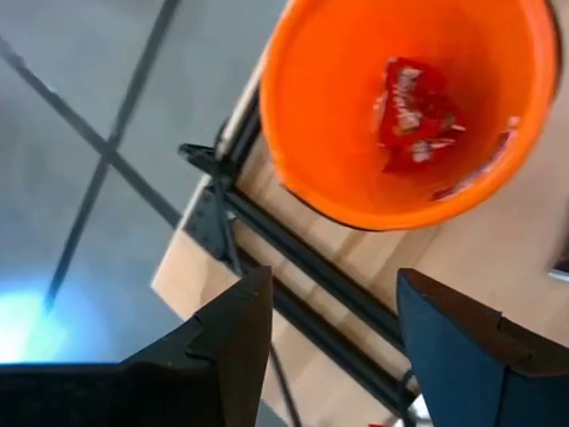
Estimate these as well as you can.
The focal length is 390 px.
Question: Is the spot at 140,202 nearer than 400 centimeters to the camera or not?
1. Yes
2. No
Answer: 1

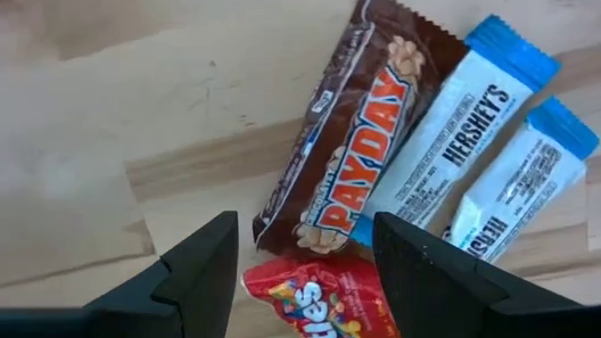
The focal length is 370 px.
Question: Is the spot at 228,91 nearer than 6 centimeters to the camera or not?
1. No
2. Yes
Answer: 1

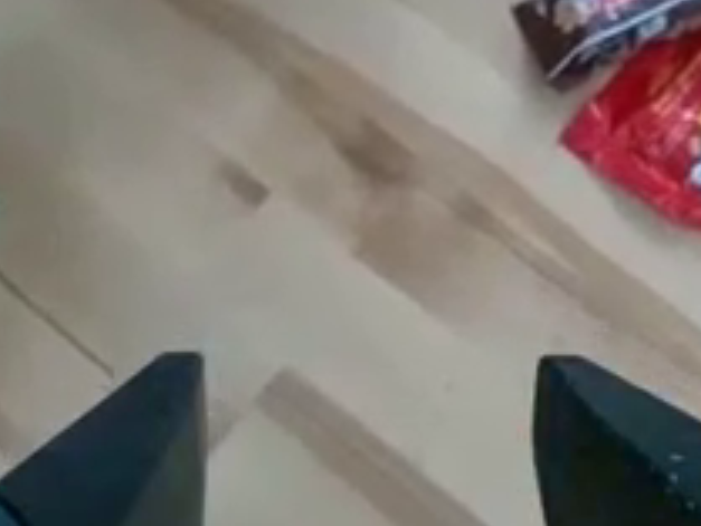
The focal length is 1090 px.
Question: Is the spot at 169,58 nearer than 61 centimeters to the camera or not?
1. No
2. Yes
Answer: 2

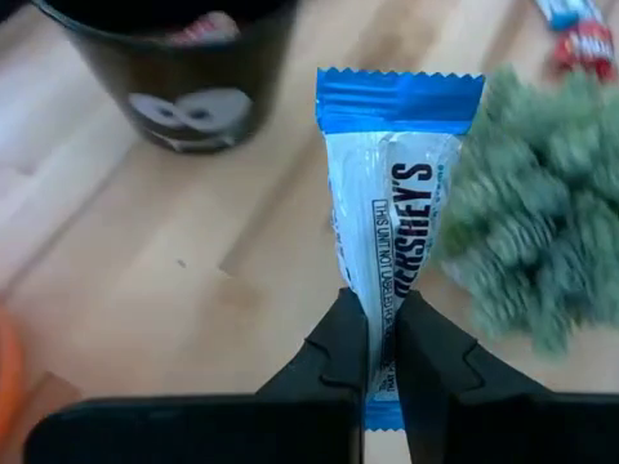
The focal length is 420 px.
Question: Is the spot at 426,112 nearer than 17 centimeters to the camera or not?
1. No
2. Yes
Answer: 2

